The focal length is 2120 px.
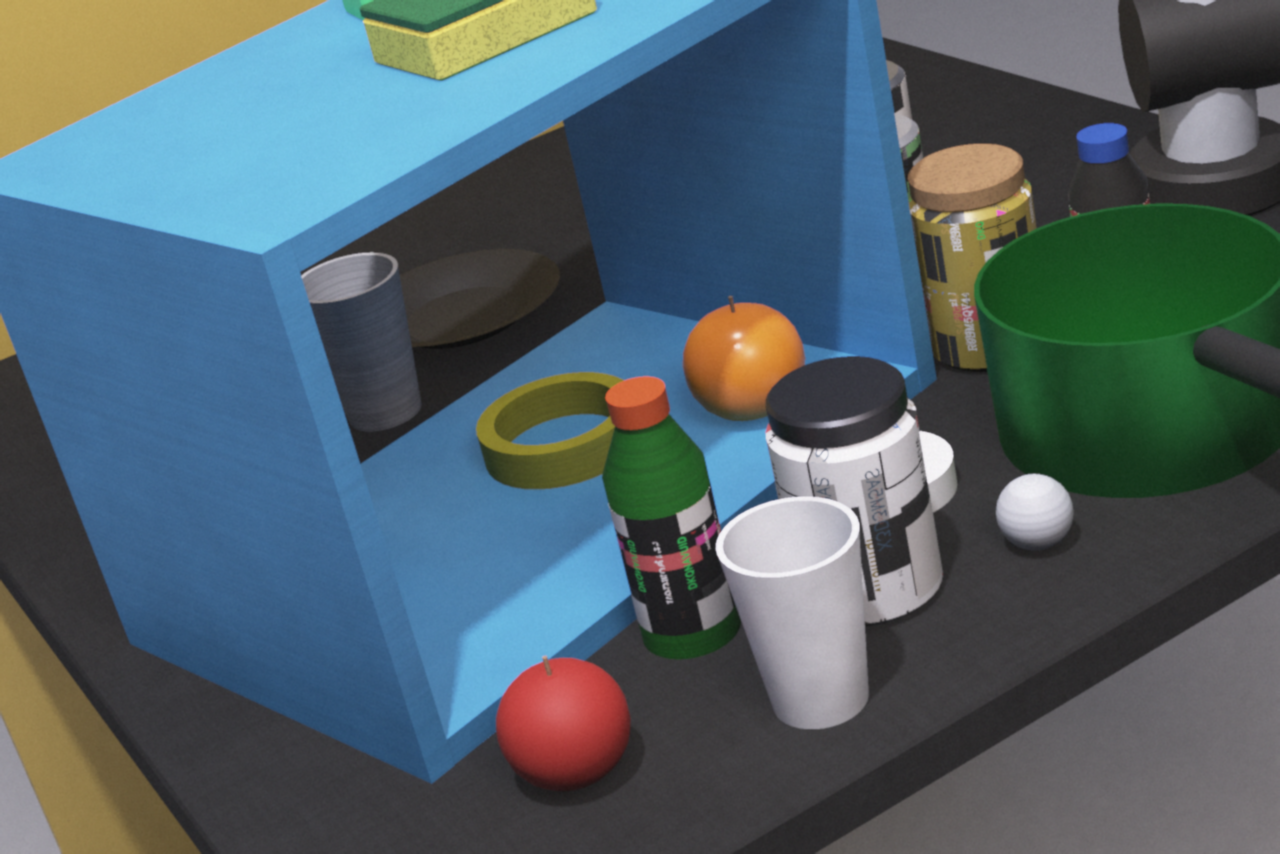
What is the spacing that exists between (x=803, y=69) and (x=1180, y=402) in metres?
0.29

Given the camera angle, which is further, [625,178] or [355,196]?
[625,178]

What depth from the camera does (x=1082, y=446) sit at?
113.2 cm

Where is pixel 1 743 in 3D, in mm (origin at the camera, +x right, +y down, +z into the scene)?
(-782, 388, 2594)

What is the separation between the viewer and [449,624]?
113.8cm

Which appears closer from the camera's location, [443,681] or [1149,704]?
[443,681]

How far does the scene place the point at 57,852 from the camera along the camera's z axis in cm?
237.6

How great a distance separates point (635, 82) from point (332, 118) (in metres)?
0.32

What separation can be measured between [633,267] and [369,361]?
189mm

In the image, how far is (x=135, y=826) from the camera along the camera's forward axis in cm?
182.0

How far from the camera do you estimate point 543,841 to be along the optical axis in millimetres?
989

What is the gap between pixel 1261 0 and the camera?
4.428 ft

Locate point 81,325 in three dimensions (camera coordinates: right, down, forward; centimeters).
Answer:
(-28.0, -5.1, 106.0)

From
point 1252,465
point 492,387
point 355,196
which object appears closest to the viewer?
point 355,196

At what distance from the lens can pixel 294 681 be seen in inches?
43.10

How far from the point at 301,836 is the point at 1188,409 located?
50.3cm

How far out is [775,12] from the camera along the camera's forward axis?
1214mm

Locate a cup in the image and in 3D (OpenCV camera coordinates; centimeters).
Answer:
(801, 606), at (7.4, 8.3, 97.5)
